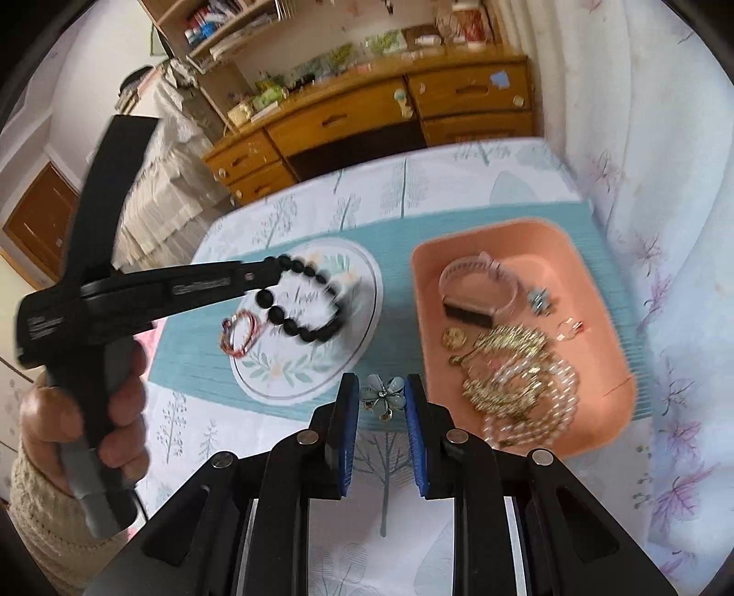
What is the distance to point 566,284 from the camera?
19.9cm

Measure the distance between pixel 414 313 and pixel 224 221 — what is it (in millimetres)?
500

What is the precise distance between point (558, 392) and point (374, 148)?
88.4 centimetres

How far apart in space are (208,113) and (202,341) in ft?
4.01

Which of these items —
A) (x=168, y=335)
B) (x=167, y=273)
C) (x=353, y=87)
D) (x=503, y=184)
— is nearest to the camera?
(x=167, y=273)

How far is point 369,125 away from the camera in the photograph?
0.72m

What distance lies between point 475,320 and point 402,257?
0.11 m

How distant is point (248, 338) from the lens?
0.31 meters

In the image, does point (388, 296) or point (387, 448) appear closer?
point (387, 448)

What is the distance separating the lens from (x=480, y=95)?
565 mm

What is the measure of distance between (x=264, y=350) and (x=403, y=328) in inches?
6.23

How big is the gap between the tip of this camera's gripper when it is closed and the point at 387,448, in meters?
0.10

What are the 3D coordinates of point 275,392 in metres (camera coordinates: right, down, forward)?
(-0.103, 0.077, 0.259)

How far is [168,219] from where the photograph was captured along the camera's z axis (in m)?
1.03

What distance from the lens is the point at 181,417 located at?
0.29m

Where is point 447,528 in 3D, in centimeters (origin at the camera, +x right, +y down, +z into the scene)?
(4.8, 15.0, 15.2)

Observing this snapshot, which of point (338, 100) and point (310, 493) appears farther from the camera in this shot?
point (338, 100)

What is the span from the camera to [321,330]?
266mm

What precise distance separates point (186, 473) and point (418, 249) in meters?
0.37

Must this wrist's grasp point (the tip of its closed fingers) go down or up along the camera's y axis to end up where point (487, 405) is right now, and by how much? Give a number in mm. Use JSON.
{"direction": "down", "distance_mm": 26}

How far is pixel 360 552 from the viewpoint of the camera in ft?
0.52

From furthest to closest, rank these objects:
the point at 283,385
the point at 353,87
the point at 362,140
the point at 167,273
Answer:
the point at 362,140
the point at 353,87
the point at 283,385
the point at 167,273

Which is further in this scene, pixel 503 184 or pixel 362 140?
pixel 362 140

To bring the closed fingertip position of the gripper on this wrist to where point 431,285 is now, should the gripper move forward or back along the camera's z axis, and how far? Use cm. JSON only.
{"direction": "forward", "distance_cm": 10.1}

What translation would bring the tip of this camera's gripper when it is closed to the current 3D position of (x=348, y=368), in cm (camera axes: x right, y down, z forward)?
(-2.8, 1.0, 11.4)

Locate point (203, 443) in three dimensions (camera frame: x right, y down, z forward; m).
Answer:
(-0.207, 0.152, 0.259)

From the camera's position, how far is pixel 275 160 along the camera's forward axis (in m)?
0.87
